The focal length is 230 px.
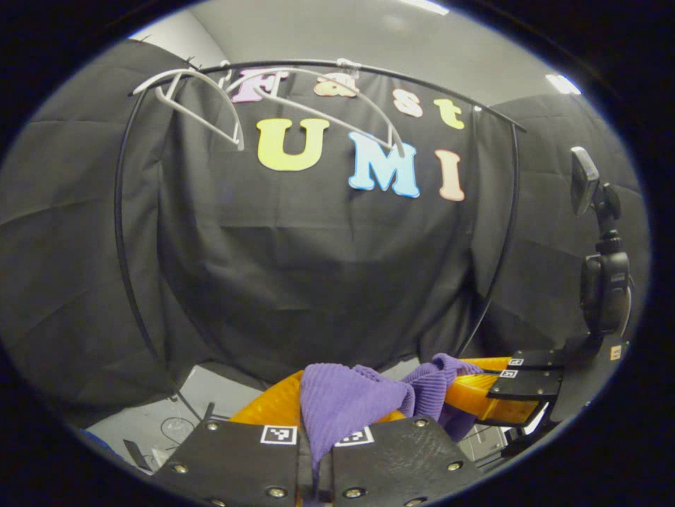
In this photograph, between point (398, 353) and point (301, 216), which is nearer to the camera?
point (301, 216)

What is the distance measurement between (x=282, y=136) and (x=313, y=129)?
141 millimetres

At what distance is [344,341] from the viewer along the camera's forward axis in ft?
3.435

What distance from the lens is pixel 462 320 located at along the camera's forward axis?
1114 millimetres

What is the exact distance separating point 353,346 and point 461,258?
0.771 m

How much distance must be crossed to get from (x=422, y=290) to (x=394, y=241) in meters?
0.337

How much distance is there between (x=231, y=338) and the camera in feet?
3.035

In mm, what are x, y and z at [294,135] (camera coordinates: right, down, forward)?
(-168, -578, 833)

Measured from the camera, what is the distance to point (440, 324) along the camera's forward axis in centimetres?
116.4

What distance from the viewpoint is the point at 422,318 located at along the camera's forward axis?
3.630ft

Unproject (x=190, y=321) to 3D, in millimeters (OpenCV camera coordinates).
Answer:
(-700, 377, 870)

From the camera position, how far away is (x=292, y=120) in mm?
824

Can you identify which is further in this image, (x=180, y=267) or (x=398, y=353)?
(x=398, y=353)

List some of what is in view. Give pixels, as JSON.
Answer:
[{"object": "black rail", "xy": [382, 72]}, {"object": "purple garment", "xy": [346, 402]}]

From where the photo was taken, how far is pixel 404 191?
0.946 meters

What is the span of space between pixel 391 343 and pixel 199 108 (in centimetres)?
170.9

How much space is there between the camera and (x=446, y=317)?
1.158m
